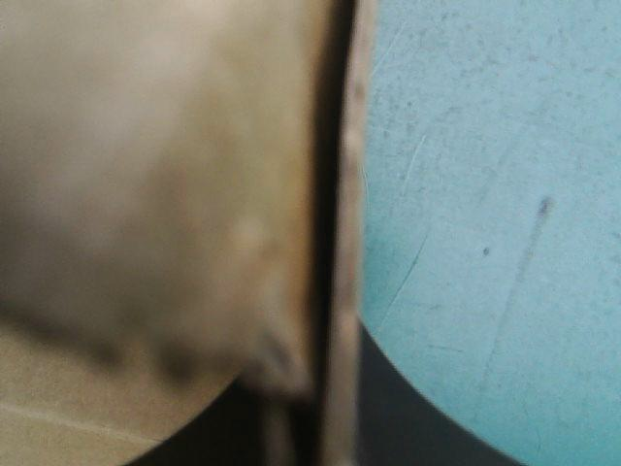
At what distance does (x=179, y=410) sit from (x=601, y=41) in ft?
0.907

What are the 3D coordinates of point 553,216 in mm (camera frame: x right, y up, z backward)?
(127, -3, -252)

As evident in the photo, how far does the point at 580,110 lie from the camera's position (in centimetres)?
25.2

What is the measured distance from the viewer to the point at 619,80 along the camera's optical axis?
25.2cm

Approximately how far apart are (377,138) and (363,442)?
20.6cm

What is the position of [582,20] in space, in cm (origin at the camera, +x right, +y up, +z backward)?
(14.3, 9.9, -25.3)

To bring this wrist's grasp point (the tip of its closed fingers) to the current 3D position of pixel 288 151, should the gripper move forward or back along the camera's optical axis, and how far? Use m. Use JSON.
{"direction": "forward", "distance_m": 0.129}

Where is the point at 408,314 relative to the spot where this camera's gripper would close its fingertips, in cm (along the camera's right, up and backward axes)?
(5.1, -2.3, -13.2)

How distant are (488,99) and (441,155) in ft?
0.125

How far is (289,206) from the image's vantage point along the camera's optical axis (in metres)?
0.243

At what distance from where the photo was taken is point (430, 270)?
254mm

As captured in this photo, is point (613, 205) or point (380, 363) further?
point (613, 205)

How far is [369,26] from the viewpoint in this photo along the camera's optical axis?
25.7 cm

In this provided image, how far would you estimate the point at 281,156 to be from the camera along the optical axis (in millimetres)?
250

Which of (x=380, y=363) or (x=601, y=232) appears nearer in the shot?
(x=380, y=363)

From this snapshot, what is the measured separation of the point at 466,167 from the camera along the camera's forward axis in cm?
25.4

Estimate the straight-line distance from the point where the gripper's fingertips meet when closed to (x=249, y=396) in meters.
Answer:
0.046

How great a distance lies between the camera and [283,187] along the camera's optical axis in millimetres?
245

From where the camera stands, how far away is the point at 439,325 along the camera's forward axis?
0.254 m

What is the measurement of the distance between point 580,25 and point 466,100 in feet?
0.231

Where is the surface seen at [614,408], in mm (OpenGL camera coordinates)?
(159, -103, -251)

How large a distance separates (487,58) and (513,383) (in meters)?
0.171

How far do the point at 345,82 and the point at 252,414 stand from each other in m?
0.214

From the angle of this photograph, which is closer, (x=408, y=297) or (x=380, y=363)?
(x=380, y=363)

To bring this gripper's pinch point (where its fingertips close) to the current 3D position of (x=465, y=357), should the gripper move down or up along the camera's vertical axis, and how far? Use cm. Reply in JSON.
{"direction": "down", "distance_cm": 4.5}
